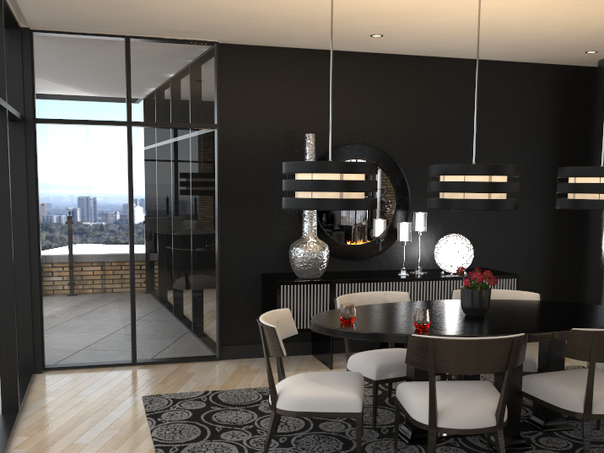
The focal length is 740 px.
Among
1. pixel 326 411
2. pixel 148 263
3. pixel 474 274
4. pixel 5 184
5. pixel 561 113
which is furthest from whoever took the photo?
pixel 561 113

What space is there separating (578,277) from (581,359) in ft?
12.5

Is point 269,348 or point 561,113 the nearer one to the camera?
point 269,348

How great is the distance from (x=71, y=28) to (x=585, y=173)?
13.0 ft

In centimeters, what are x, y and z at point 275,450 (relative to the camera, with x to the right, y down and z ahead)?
(-15, 130, 425)

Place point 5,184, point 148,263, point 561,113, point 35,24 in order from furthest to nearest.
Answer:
point 561,113 → point 148,263 → point 35,24 → point 5,184

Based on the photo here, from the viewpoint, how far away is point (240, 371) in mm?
6150

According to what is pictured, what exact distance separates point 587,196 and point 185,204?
331 cm

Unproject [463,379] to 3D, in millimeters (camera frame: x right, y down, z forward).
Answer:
(1045, 988, 4748)

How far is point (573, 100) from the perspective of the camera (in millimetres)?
7383

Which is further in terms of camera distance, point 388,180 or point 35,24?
point 388,180

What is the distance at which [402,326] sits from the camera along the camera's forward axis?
415 cm

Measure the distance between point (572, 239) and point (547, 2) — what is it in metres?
3.24

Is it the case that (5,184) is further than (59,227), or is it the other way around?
(59,227)

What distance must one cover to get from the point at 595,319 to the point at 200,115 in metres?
3.61

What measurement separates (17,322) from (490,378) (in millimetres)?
3680

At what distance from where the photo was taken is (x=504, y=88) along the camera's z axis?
7.17m

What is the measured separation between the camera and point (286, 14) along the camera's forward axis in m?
5.36

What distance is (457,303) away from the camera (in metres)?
4.98

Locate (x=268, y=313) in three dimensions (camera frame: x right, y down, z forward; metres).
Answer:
(-0.20, 0.51, 4.36)

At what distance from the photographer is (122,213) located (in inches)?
247

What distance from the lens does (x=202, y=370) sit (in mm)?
6173

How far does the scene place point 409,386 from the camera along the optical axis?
4.11 metres
